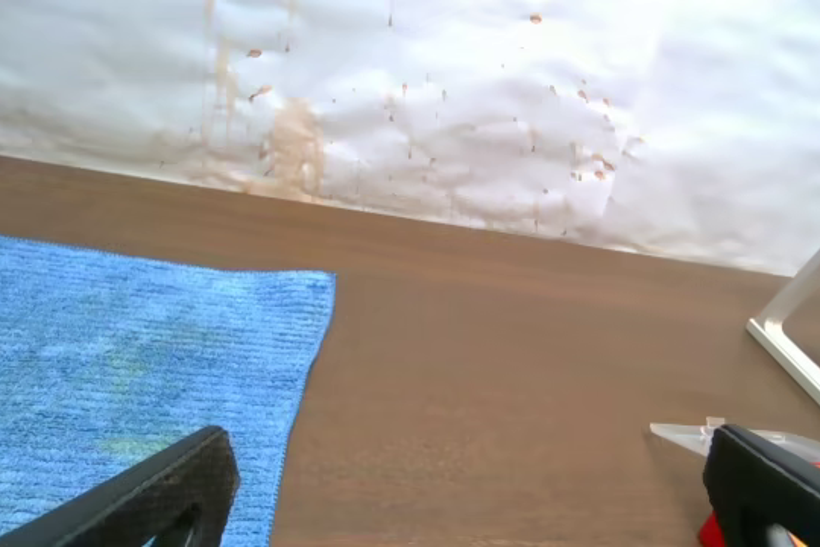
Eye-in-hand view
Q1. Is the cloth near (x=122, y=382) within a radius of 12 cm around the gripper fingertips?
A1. No.

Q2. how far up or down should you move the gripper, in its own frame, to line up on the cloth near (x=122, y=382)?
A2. Down 12.2 cm.

